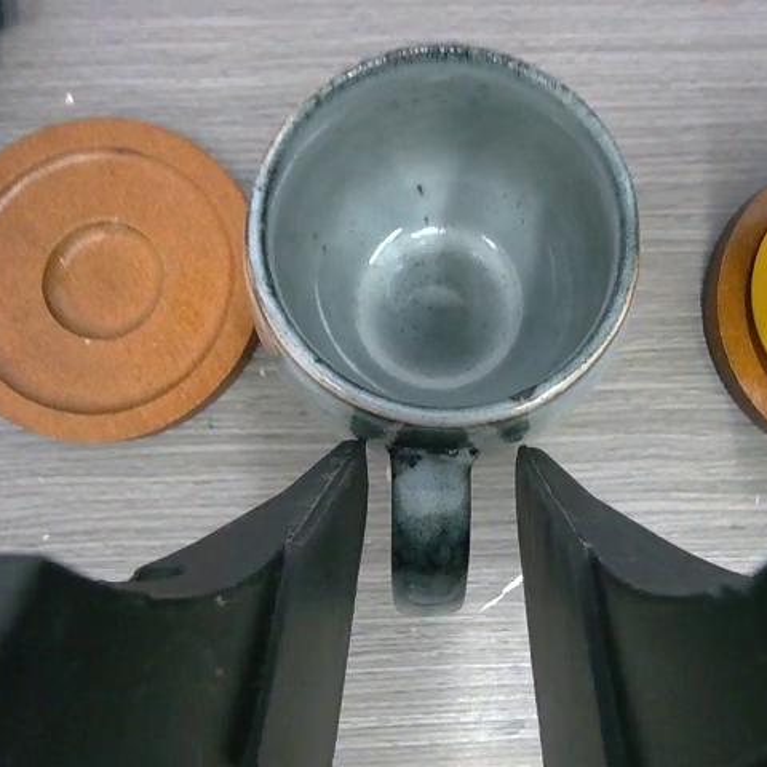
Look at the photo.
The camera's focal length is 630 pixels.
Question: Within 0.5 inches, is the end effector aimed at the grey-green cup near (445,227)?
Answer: No.

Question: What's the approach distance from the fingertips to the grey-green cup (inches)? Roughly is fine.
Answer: About 2 inches.

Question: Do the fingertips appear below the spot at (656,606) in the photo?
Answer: No.

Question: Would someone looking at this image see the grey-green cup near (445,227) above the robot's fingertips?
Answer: Yes.

